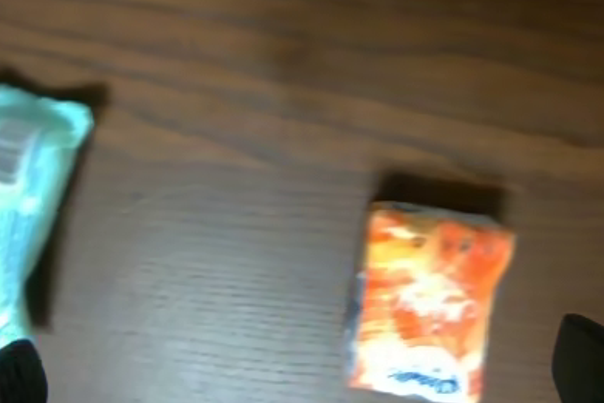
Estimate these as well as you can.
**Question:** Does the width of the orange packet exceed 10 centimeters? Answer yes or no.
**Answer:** no

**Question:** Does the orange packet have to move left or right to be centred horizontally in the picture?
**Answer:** left

